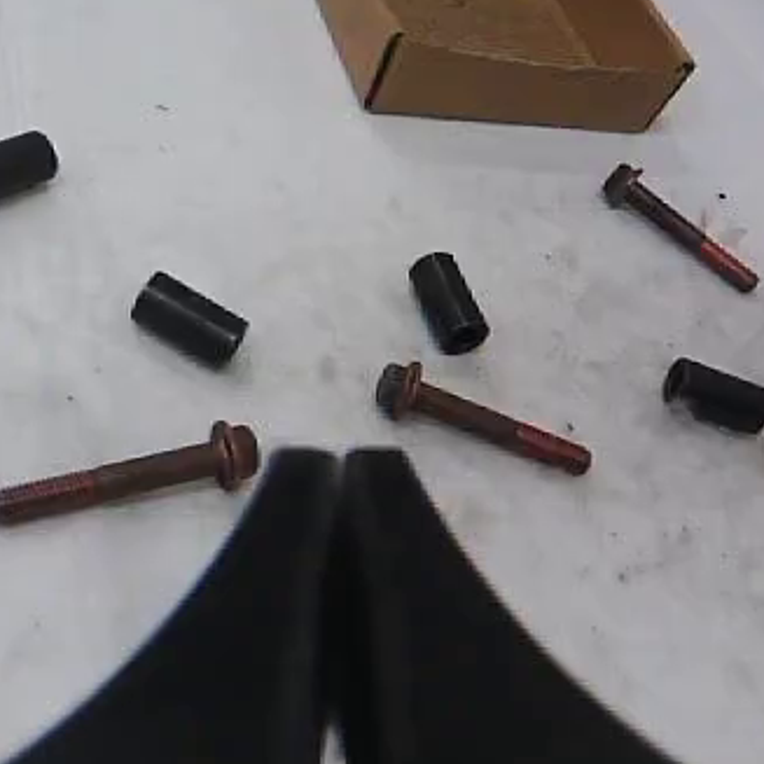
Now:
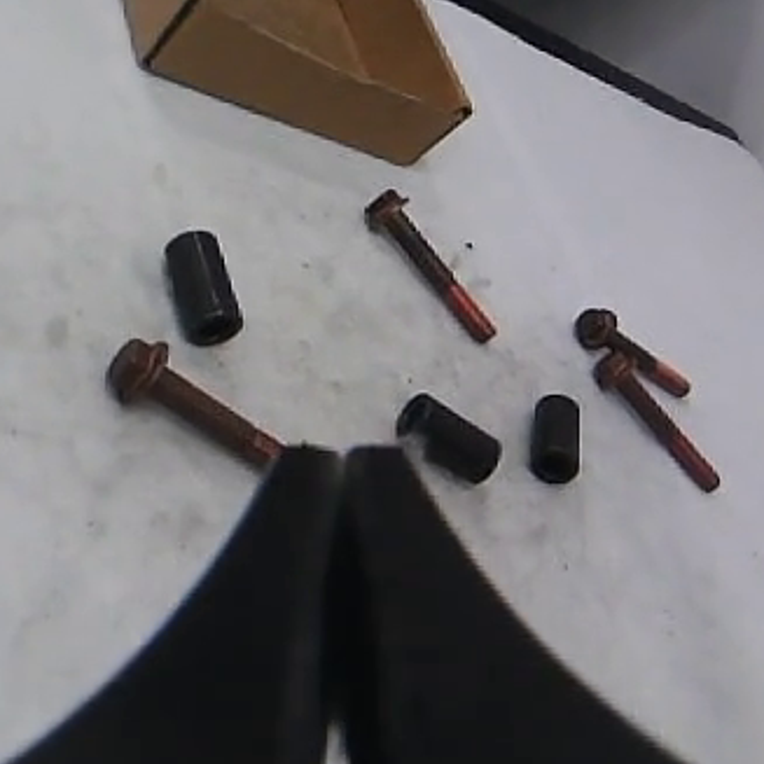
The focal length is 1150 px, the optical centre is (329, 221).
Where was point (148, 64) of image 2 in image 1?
[369, 105]
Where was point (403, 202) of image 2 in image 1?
[637, 173]
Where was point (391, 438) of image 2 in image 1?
[657, 406]
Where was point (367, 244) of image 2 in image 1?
[609, 221]
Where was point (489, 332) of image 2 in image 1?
[752, 281]
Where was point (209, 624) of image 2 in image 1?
on the gripper
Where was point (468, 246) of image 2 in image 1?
[720, 197]
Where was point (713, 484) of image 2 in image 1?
out of view
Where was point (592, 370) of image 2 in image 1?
out of view
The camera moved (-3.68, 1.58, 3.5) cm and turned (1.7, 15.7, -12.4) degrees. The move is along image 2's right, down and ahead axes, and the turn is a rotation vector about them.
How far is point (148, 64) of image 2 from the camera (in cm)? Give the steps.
In image 1: (369, 105)
Lens distortion: small
Without the rotation = (369, 105) rotated by (-1.7, -15.7, 12.4) degrees = (73, 114)
Parallax in x = 73 - 148 = -75 px
Pixels from centre = 73 - 329 = -256 px
Depth = (focal length * move right - pixels from centre * move ahead) / parallax = (1150 * (-3.68) - (-256) * 3.5) / (-75) = (-4232 - (-896)) / (-75) = -3336 / (-75) = 44.5 cm
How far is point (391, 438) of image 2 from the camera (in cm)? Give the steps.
In image 1: (657, 406)
Lens distortion: small
Without the rotation = (657, 406) rotated by (-1.7, -15.7, 12.4) degrees = (288, 465)
Parallax in x = 288 - 391 = -103 px
Pixels from centre = 288 - 329 = -41 px
Depth = (focal length * move right - pixels from centre * move ahead) / parallax = (1150 * (-3.68) - (-41) * 3.5) / (-103) = (-4232 - (-143.5)) / (-103) = -4088.5 / (-103) = 39.7 cm
